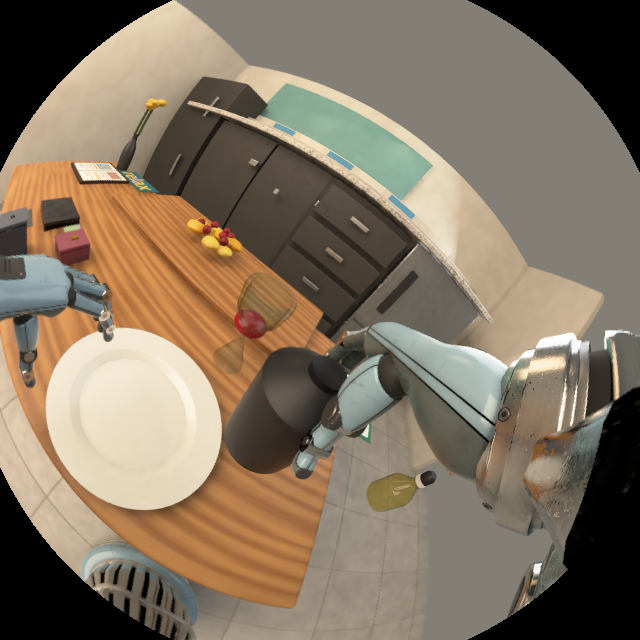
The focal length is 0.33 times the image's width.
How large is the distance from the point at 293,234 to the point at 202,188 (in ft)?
4.34

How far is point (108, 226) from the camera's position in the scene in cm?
51.8

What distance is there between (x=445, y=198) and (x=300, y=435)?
286.0 cm

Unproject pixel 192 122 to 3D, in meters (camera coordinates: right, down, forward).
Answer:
(-1.616, -2.503, 1.490)

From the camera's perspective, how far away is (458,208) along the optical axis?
6.480 feet

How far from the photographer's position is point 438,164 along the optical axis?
5.966ft

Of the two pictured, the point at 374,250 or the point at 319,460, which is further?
the point at 374,250

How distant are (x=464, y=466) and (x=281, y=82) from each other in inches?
153.23

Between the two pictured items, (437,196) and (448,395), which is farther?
(437,196)

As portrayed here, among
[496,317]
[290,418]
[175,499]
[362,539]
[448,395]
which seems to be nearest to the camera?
[448,395]

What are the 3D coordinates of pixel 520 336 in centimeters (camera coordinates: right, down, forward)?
(223.9, 18.4, 161.5)

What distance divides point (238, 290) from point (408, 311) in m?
1.62

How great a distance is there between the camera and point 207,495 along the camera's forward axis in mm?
279

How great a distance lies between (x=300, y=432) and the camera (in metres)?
0.14

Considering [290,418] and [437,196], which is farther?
[437,196]

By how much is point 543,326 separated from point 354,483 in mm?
2424

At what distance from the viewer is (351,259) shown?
1.81 meters

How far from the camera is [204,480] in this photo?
28.5cm

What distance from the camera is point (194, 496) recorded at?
0.26 m

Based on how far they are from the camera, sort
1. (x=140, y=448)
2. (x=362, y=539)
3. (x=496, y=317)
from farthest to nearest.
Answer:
(x=496, y=317) → (x=362, y=539) → (x=140, y=448)

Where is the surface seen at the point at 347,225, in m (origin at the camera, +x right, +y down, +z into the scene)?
(0.238, -0.818, 1.705)

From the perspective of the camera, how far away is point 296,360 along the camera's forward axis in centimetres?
17.8

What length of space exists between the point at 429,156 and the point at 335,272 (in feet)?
6.48
